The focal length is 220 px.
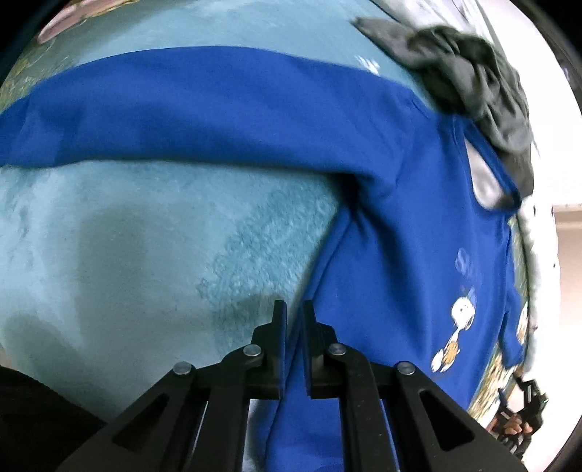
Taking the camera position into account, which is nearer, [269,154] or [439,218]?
[269,154]

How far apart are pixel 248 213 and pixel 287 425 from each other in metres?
0.147

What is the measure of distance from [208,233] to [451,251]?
8.67 inches

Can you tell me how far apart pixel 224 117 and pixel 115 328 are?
0.150 m

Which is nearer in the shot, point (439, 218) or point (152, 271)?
point (152, 271)

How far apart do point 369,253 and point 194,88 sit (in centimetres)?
15.6

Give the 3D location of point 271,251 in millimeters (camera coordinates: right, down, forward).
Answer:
(-11, 2, 140)

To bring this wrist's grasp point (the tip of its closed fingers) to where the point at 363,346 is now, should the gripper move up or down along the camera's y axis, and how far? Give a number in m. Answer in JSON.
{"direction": "down", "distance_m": 0.032}

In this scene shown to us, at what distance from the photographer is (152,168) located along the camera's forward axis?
117 mm

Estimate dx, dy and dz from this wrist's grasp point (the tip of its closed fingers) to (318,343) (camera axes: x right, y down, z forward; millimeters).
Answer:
(11, 1, -52)

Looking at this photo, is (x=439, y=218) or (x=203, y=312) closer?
(x=203, y=312)

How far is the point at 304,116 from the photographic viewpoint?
0.124 m

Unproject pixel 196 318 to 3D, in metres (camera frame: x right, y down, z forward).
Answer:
(-0.059, 0.044, 0.126)

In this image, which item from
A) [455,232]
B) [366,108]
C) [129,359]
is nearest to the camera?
[129,359]

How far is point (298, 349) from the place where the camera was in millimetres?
125

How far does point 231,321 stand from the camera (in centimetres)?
13.3

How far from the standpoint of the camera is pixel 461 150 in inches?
7.74

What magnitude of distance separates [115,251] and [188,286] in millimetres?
56

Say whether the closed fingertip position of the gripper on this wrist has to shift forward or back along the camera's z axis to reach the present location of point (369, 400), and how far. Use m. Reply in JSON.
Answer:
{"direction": "back", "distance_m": 0.084}

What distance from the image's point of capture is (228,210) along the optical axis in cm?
13.2

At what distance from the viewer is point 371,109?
0.158m

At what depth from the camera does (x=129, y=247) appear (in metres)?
0.113

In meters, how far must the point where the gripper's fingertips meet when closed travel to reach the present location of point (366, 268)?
0.058

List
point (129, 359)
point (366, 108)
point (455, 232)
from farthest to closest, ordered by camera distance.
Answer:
point (455, 232) > point (366, 108) > point (129, 359)

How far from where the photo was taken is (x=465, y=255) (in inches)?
7.49

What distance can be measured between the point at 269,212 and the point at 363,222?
0.065 m

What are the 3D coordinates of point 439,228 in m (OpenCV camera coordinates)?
(0.143, -0.018, 0.179)
